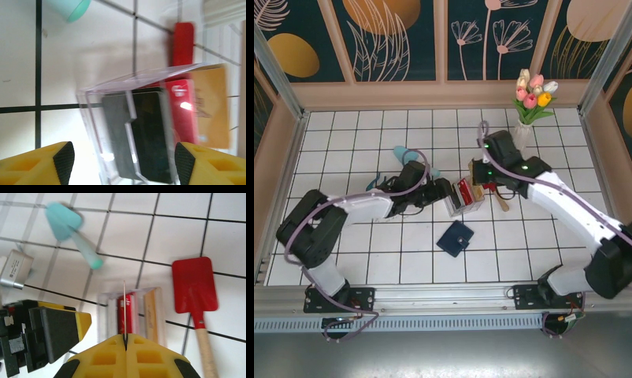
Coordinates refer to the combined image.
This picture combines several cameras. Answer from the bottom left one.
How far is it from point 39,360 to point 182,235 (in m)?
0.295

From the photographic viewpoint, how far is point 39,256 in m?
0.348

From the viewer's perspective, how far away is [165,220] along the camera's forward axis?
0.298 metres

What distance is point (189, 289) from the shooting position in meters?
0.254

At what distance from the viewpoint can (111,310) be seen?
229mm

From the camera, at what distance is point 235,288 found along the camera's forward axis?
0.812 ft

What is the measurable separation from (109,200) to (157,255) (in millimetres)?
171

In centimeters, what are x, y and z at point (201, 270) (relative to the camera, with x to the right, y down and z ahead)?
(13.1, -2.8, 25.0)

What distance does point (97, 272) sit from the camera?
0.308 m

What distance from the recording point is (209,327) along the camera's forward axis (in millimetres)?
245

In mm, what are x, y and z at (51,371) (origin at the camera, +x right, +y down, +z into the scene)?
(-136, 162, 288)

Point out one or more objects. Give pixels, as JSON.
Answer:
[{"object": "thin held card", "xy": [124, 304]}]

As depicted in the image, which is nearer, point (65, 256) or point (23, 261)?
point (23, 261)

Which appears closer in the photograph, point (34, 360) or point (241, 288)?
point (34, 360)

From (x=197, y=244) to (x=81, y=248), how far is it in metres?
0.221

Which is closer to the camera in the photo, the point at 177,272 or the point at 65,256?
the point at 177,272

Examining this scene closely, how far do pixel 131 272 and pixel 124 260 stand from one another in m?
0.027

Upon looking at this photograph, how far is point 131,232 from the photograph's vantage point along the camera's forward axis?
30.9 centimetres
